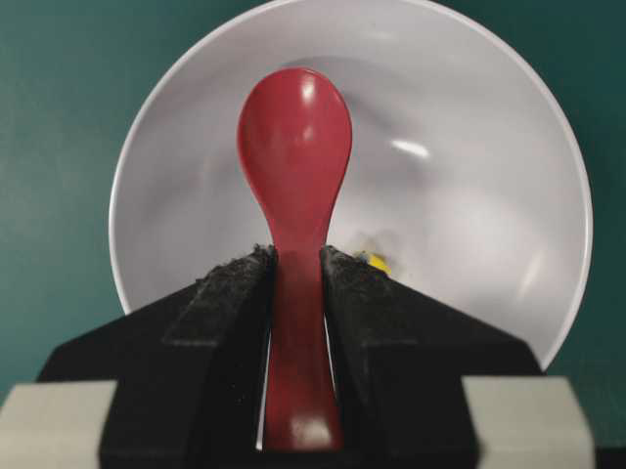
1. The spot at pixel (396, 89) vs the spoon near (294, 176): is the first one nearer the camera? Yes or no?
No.
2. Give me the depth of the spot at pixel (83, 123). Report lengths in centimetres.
28.4 cm.
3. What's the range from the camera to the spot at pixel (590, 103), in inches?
10.5 in.
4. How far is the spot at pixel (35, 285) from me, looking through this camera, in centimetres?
28.4 cm.
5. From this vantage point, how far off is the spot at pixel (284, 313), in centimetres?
15.8 cm.
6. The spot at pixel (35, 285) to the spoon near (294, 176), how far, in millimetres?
165 mm.
